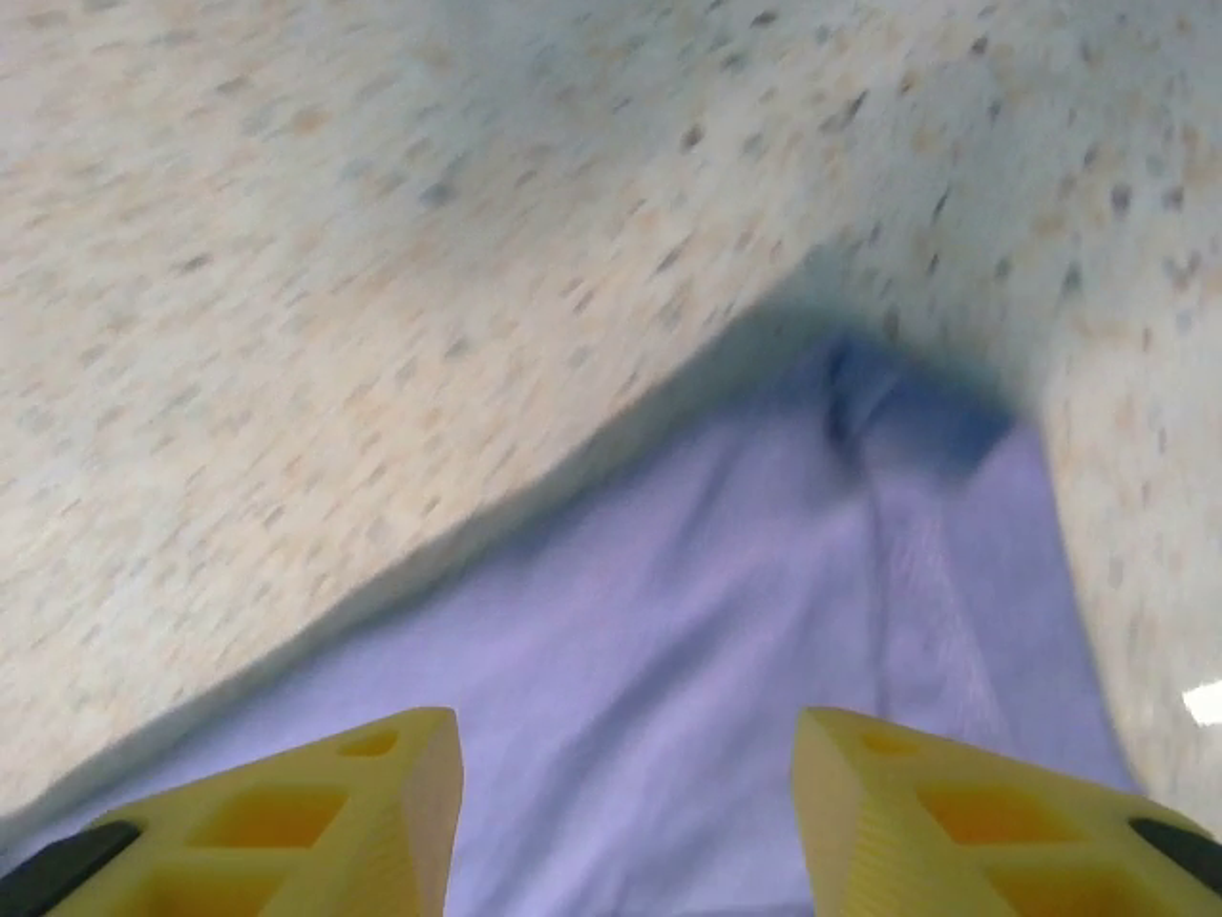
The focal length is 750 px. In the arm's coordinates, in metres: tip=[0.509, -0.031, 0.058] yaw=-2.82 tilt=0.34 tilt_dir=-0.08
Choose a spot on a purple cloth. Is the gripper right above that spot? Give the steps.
Purple cloth: pixel (842, 543)
Where the gripper would land: (704, 578)
Error right in the picture ~ 0.023 m
Error up in the picture ~ 0.010 m
Picture right, in the arm's axes = (cos(yaw), sin(yaw)) = (cos(-2.82), sin(-2.82)) = (-0.949, -0.316)
Picture up, in the arm's axes = (-sin(yaw), cos(yaw)) = (0.316, -0.949)
Move = error right * picture right + error up * picture up = 0.023 * (-0.949, -0.316) + 0.010 * (0.316, -0.949) = (-0.019, -0.017) m
New position = tip + move = (0.509, -0.031) + (-0.019, -0.017) = (0.490, -0.048) m
Length of the move = sqrt((-0.019)**2 + (-0.017)**2) = 0.025 m
Lined up (within 0.02 m)? 0.025 >= 0.02, so no
